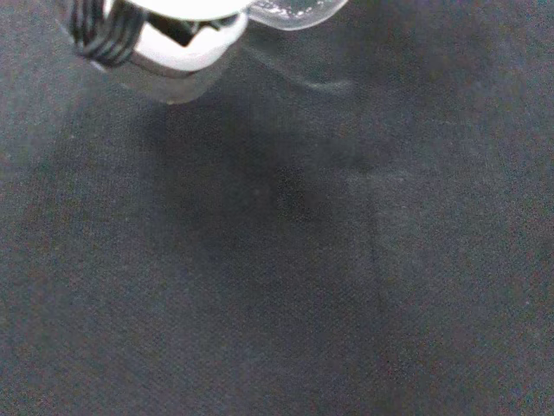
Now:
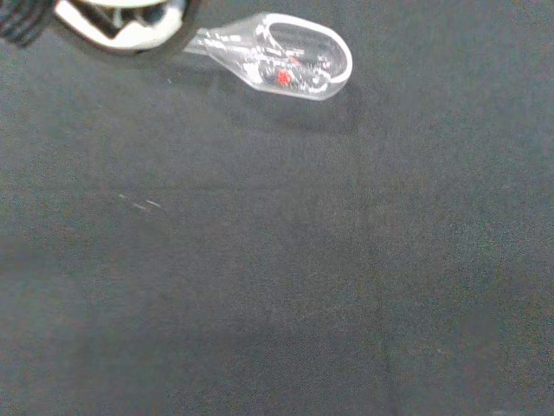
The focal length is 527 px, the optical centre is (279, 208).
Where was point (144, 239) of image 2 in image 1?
out of view
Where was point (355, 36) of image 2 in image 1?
out of view
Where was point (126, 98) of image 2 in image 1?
out of view
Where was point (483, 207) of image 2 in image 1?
out of view
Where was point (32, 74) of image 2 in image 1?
out of view
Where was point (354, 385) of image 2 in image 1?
out of view
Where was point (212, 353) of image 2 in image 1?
out of view
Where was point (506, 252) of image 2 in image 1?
out of view
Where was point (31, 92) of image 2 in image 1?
out of view
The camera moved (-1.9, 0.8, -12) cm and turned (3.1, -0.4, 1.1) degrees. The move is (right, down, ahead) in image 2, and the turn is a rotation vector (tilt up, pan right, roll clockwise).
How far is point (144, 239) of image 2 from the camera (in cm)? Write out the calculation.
Match in image 1: out of view, so can't triangulate
Depth ≈ 23.7 cm
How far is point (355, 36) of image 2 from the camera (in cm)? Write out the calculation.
Match in image 1: out of view, so can't triangulate
Depth ≈ 30.2 cm
